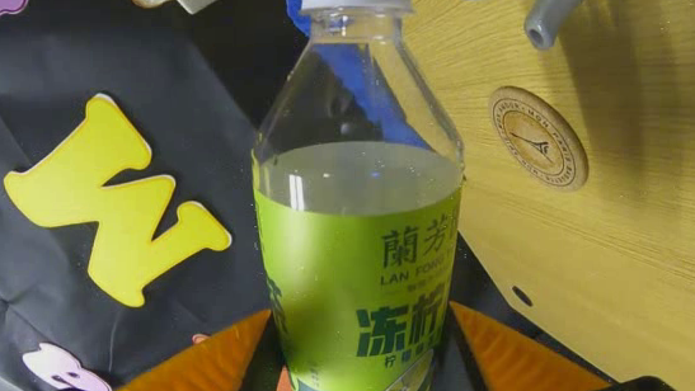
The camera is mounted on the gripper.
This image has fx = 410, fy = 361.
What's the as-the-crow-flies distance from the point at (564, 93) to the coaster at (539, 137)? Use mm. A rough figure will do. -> approx. 64 mm
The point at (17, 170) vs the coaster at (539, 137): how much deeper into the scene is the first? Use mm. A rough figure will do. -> approx. 241 mm
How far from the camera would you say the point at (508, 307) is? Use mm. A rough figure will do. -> approx. 790 mm
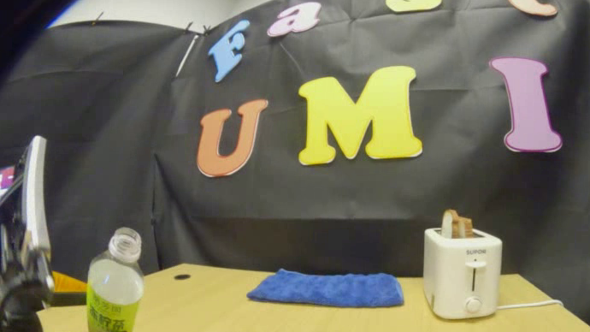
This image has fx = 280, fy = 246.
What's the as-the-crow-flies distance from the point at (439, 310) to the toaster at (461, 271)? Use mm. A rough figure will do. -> approx. 96 mm
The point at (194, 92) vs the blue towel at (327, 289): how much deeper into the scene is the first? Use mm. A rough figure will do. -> approx. 660 mm
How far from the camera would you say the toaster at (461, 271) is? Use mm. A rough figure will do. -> approx. 353 mm
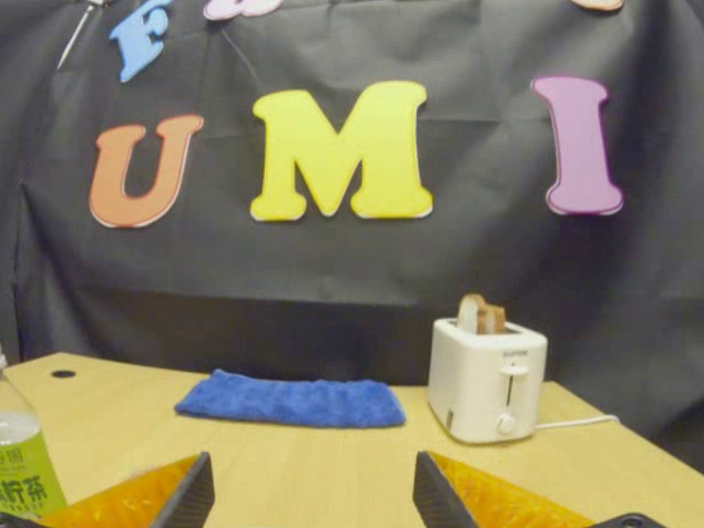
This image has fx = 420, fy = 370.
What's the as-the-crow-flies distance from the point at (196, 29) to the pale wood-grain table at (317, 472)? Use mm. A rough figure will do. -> approx. 1192 mm
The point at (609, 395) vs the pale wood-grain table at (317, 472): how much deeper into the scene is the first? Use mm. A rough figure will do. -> approx. 229 mm
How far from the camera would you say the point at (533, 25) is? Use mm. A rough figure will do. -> approx. 686 mm
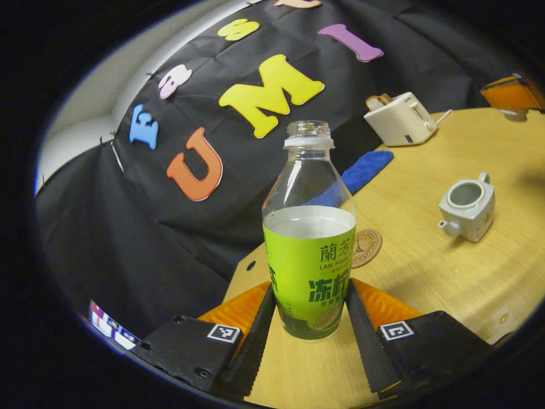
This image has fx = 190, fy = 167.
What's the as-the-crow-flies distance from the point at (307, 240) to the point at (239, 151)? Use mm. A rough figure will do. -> approx. 597 mm
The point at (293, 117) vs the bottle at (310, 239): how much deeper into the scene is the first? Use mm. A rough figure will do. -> approx. 455 mm
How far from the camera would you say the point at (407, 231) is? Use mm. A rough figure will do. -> approx. 214 mm
